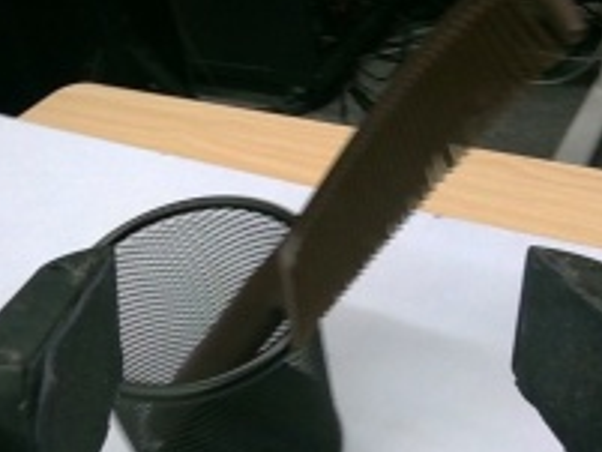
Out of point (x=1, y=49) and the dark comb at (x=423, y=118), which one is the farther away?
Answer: point (x=1, y=49)
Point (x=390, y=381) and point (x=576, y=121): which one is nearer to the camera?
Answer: point (x=390, y=381)
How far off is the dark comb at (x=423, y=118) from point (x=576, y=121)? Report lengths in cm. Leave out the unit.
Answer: 145.8
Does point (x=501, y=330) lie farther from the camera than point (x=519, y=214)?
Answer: no
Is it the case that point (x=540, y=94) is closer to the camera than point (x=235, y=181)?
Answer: no
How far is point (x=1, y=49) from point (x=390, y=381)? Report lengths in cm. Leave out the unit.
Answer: 134.8
